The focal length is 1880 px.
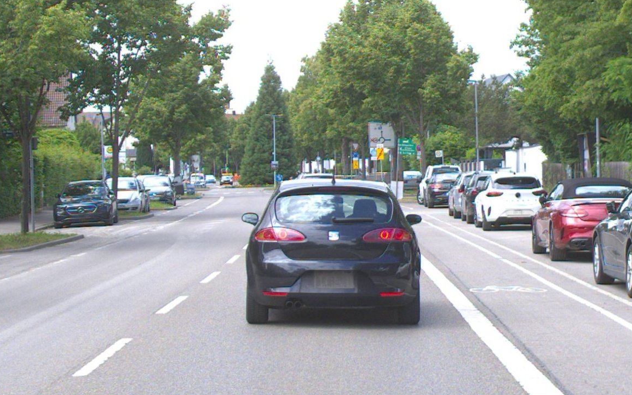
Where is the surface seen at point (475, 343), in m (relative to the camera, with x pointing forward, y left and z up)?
(16.74, -1.43, -1.29)

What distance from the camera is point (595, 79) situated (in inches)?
2206

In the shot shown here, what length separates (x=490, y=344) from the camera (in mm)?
16512

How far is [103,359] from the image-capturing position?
15.3m

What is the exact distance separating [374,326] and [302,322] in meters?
1.15

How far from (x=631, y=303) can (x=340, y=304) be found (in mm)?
5475

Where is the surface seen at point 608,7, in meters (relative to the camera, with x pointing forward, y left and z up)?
(57.99, -9.08, 5.86)

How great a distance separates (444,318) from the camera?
19504 mm

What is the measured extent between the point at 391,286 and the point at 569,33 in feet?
160

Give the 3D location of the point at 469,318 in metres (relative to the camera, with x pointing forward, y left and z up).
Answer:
(19.58, -1.61, -1.26)

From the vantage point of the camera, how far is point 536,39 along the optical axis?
230 feet

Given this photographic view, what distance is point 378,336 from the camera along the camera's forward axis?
17.4 meters

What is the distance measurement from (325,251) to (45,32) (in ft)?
72.3

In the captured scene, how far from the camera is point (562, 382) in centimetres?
1359

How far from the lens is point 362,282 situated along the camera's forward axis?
57.3 feet

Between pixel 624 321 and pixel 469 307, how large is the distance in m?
2.22

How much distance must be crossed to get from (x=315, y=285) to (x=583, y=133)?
52.9m

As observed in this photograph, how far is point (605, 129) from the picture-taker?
208 feet
